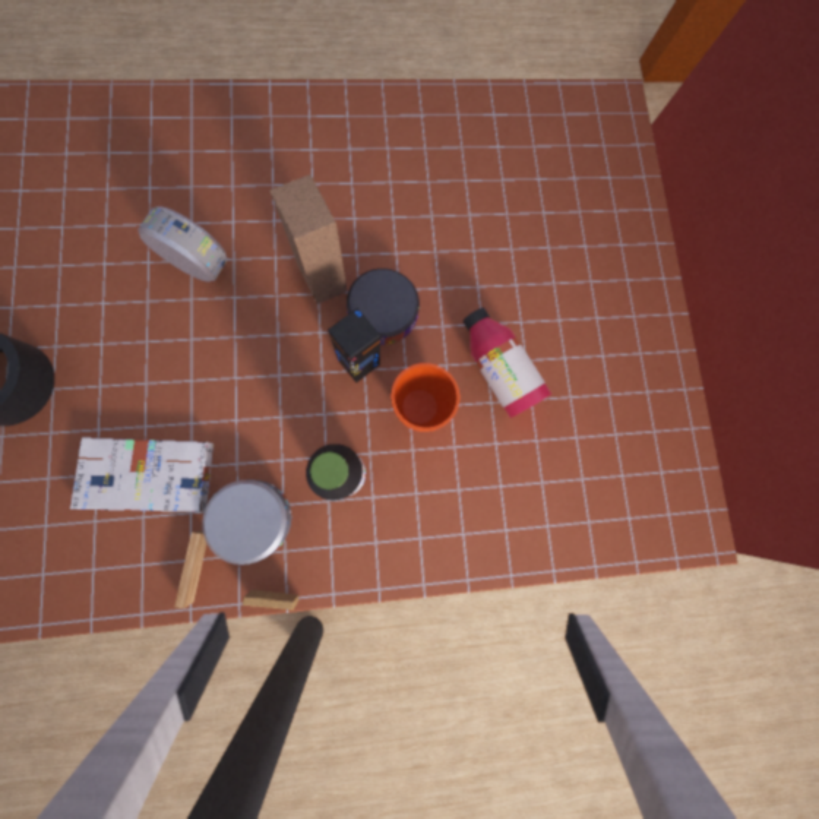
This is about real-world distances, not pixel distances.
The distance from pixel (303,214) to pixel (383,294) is 13.2 centimetres.
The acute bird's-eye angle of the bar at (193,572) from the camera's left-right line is 82 deg.
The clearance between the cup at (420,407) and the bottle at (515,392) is 4.8 centimetres.
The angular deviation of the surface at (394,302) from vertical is 90 deg.
